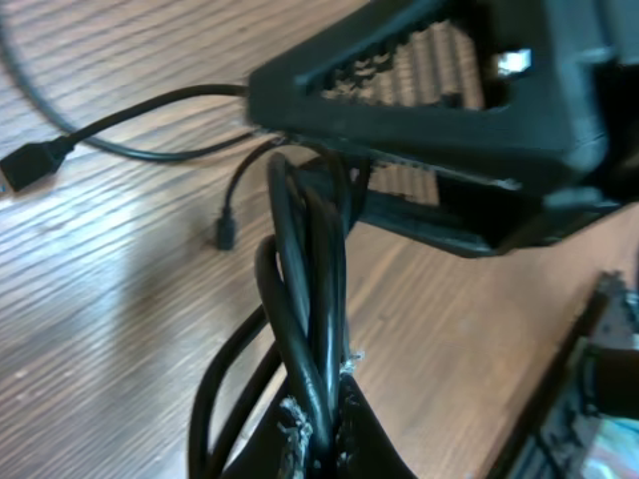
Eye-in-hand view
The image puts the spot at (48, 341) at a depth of 211 millimetres.
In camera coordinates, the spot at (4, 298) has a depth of 205 millimetres.
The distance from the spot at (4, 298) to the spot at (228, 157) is 140 millimetres.
